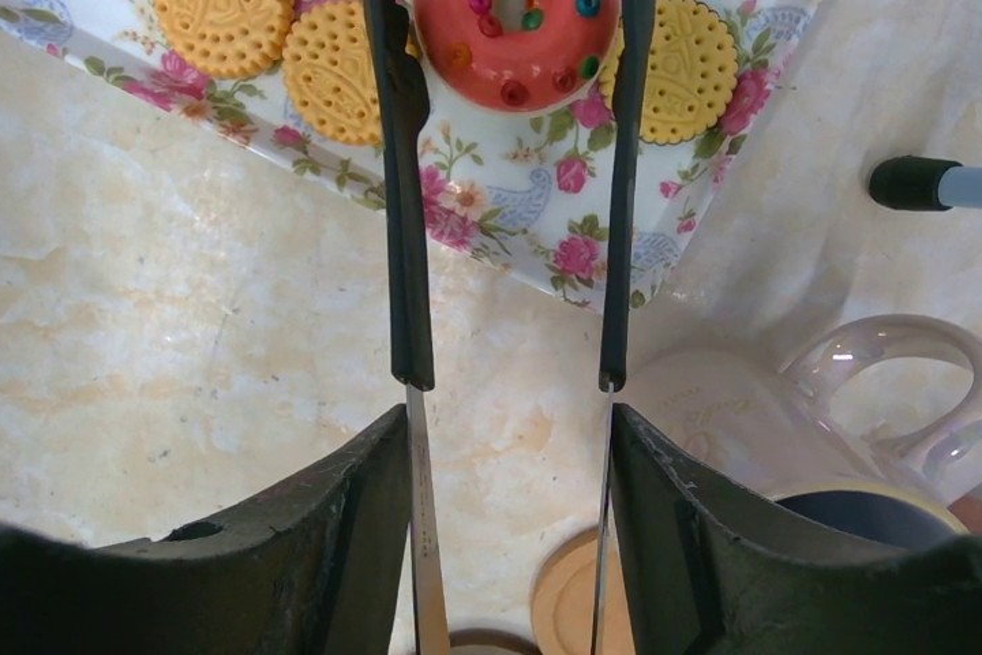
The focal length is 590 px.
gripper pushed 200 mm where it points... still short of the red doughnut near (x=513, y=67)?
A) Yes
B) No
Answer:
B
